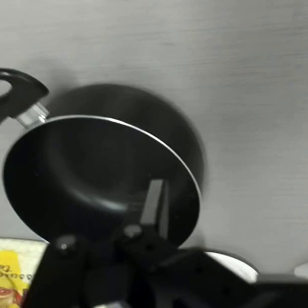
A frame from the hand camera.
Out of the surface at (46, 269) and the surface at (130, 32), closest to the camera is the surface at (46, 269).
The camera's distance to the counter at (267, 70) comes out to 16.9 in.
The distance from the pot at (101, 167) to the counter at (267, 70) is 10.9 in.
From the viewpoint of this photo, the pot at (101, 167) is 22.1 in away.
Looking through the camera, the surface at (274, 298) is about 3.1 in away.
